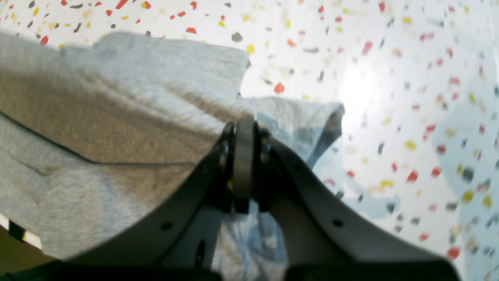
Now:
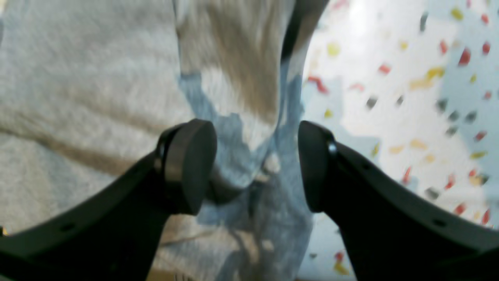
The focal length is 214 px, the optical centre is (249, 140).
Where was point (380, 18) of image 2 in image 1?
[352, 133]
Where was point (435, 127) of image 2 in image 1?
[386, 223]
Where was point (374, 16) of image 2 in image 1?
[347, 131]
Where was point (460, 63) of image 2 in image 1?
[409, 177]
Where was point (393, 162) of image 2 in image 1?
hidden
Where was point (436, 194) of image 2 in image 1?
hidden
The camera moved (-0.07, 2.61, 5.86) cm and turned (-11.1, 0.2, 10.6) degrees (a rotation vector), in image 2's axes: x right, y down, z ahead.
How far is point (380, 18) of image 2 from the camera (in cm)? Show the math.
In image 1: (352, 133)
Lens distortion: small
Corrected for the turn = (352, 133) rotated by (11.1, -0.2, -10.6) degrees = (348, 71)
Disparity in y = 71 - 18 = 53 px
Pixels from centre = 71 - 140 = -69 px
Depth = (focal length · move down - pixels from centre · move ahead) / disparity = (214 · 2.61 - (-69) · 5.86) / 53 = (558.54 - (-404.34)) / 53 = 962.88 / 53 = 18.2 cm
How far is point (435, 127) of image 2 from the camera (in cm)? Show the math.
In image 1: (386, 223)
Lens distortion: small
Corrected for the turn = (386, 223) rotated by (11.1, -0.2, -10.6) degrees = (388, 153)
Disparity in x = 388 - 435 = -47 px
Pixels from centre = 388 - 249 = 139 px
Depth = (focal length · move right - pixels from centre · move ahead) / disparity = (214 · (-0.07) - 139 · 5.86) / (-47) = (-14.98 - 814.54) / (-47) = -829.52 / (-47) = 17.6 cm
